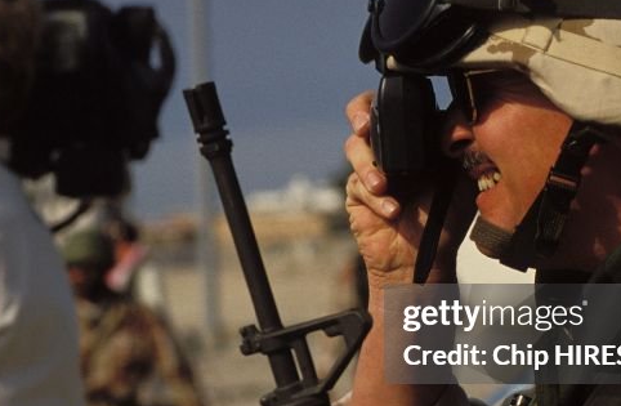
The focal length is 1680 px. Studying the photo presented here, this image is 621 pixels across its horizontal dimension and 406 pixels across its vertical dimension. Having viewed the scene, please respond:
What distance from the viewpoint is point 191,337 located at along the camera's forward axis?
28.0 metres

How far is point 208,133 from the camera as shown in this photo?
1877 millimetres

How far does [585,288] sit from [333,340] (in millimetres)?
516

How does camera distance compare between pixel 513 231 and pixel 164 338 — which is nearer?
pixel 513 231

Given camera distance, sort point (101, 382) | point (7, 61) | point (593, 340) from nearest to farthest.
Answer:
point (593, 340) → point (7, 61) → point (101, 382)

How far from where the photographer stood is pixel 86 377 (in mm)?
6839

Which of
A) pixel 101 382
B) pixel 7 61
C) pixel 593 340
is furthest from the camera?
pixel 101 382

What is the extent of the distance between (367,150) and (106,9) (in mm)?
1677

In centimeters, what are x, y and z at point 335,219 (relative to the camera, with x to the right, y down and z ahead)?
(39, 26, 2614)

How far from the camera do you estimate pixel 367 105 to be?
2.02 metres

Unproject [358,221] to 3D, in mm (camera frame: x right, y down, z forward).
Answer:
(57, 21, 1986)

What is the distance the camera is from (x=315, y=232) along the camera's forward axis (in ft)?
181

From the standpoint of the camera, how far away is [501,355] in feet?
6.76

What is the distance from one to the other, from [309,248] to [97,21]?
50416mm

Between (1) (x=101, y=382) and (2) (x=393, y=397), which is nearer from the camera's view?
(2) (x=393, y=397)

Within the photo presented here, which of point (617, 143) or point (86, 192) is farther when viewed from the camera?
point (86, 192)

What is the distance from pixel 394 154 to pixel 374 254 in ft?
0.47

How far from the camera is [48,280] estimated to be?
10.5ft

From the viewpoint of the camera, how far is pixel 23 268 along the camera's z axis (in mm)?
3157

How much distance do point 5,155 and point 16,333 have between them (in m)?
0.45

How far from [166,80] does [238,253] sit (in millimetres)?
1722

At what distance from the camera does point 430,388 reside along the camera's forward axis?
6.55 feet

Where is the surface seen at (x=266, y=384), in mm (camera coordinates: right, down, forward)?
(-513, 2095, 19401)
